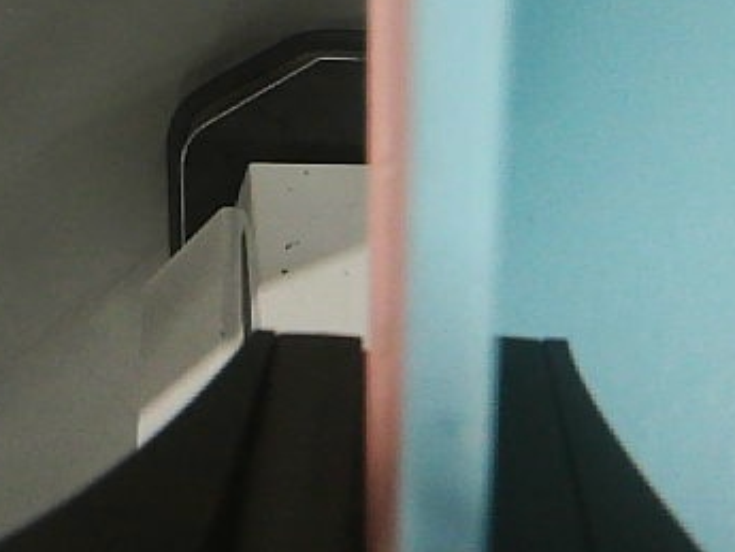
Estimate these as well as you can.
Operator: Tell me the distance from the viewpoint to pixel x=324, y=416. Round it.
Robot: 10cm
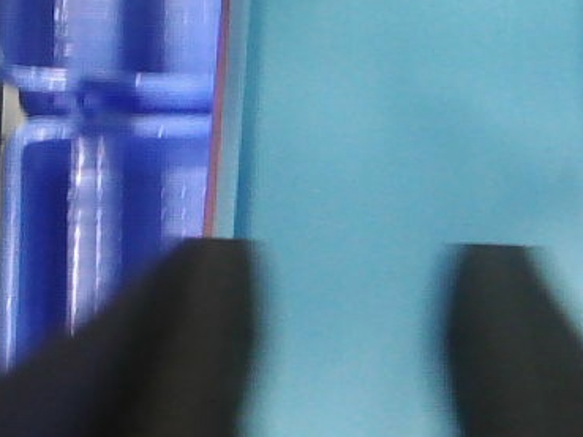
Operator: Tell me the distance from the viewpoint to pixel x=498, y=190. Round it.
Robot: 26cm
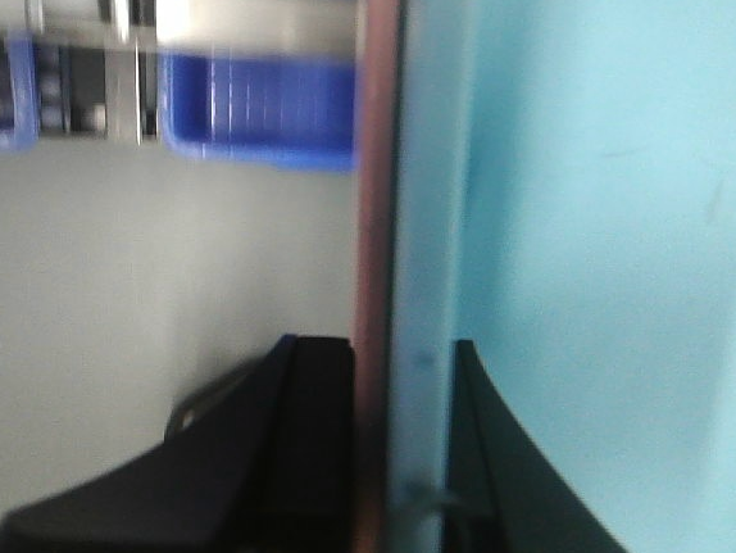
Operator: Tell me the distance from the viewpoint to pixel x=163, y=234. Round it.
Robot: 100cm
